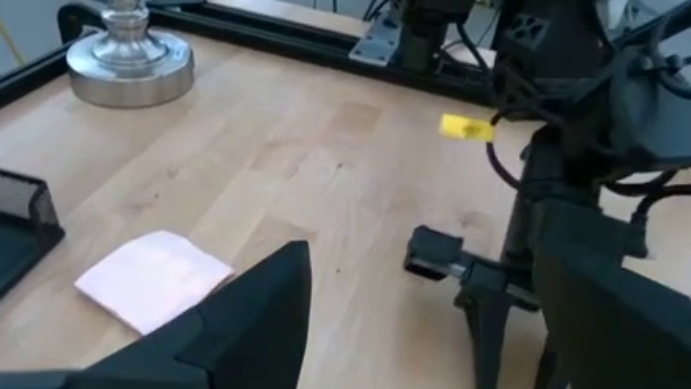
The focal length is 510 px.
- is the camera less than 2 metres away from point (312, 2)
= No.
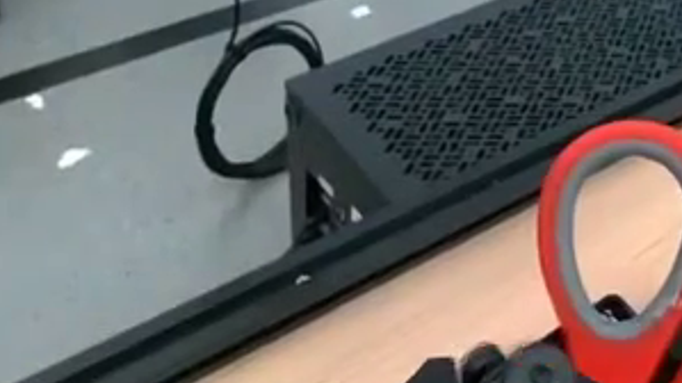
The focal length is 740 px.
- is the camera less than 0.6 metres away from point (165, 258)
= No.
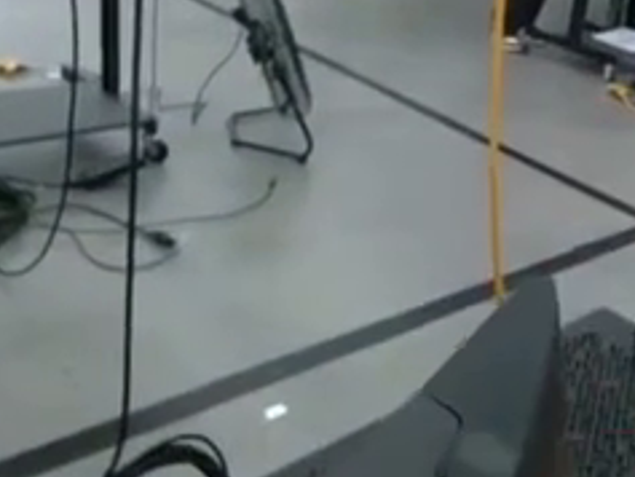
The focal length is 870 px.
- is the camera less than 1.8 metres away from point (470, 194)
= No.
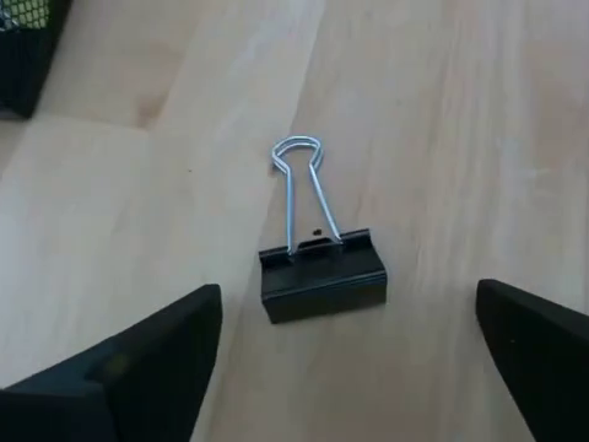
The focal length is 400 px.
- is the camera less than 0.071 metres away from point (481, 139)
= No.
